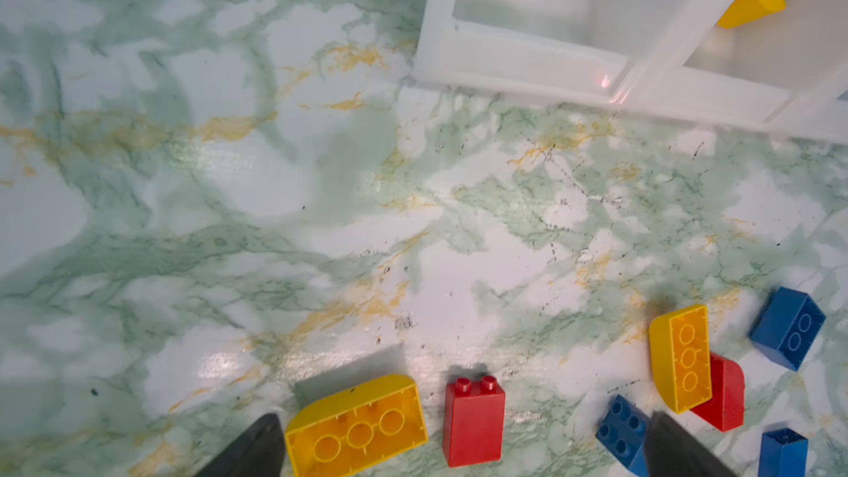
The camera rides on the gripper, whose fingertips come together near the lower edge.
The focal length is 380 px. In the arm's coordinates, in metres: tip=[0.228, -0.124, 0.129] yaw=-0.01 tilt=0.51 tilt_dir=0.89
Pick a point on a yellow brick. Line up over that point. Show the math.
Yellow brick: pixel (361, 426)
Going straight down, the gripper lands at: (385, 296)
Offset right in the image ≈ -0.016 m
Offset up in the image ≈ -0.057 m
Image right, in the arm's axes = (cos(yaw), sin(yaw)) = (cos(-0.01), sin(-0.01)) = (1.000, -0.010)
Image up, in the arm's axes = (-sin(yaw), cos(yaw)) = (0.010, 1.000)
Move = offset right · image right + offset up · image up = -0.016 · (1.000, -0.010) + (-0.057) · (0.010, 1.000) = (-0.017, -0.057) m
New position = tip + move = (0.228, -0.124) + (-0.017, -0.057) = (0.211, -0.181) m
Length of the move = √((-0.017)² + (-0.057)²) = 0.059 m
Lined up before the move (within 0.02 m)? 0.059 ≥ 0.02, so no
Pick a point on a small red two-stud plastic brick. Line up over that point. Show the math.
Small red two-stud plastic brick: pixel (474, 402)
Going straight down, the gripper lands at: (385, 296)
Offset right in the image ≈ 0.046 m
Offset up in the image ≈ -0.059 m
Image right, in the arm's axes = (cos(yaw), sin(yaw)) = (cos(-0.01), sin(-0.01)) = (1.000, -0.010)
Image up, in the arm's axes = (-sin(yaw), cos(yaw)) = (0.010, 1.000)
Move = offset right · image right + offset up · image up = 0.046 · (1.000, -0.010) + (-0.059) · (0.010, 1.000) = (0.045, -0.059) m
New position = tip + move = (0.228, -0.124) + (0.045, -0.059) = (0.273, -0.183) m
Length of the move = √(0.045² + (-0.059)²) = 0.074 m
Lined up before the move (within 0.02 m)? 0.074 ≥ 0.02, so no
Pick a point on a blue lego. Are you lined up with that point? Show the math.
Blue lego: pixel (790, 322)
Going straight down, the gripper lands at: (385, 296)
Offset right in the image ≈ 0.289 m
Offset up in the image ≈ -0.040 m
Image right, in the arm's axes = (cos(yaw), sin(yaw)) = (cos(-0.01), sin(-0.01)) = (1.000, -0.010)
Image up, in the arm's axes = (-sin(yaw), cos(yaw)) = (0.010, 1.000)
Move = offset right · image right + offset up · image up = 0.289 · (1.000, -0.010) + (-0.040) · (0.010, 1.000) = (0.289, -0.043) m
New position = tip + move = (0.228, -0.124) + (0.289, -0.043) = (0.517, -0.167) m
Length of the move = √(0.289² + (-0.043)²) = 0.292 m
Lined up (within 0.02 m)? 0.292 ≥ 0.02, so no
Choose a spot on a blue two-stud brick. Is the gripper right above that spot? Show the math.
Blue two-stud brick: pixel (621, 433)
Going straight down, the gripper lands at: (385, 296)
Offset right in the image ≈ 0.147 m
Offset up in the image ≈ -0.096 m
Image right, in the arm's axes = (cos(yaw), sin(yaw)) = (cos(-0.01), sin(-0.01)) = (1.000, -0.010)
Image up, in the arm's axes = (-sin(yaw), cos(yaw)) = (0.010, 1.000)
Move = offset right · image right + offset up · image up = 0.147 · (1.000, -0.010) + (-0.096) · (0.010, 1.000) = (0.146, -0.097) m
New position = tip + move = (0.228, -0.124) + (0.146, -0.097) = (0.374, -0.221) m
Length of the move = √(0.146² + (-0.097)²) = 0.175 m
Lined up (within 0.02 m)? 0.175 ≥ 0.02, so no
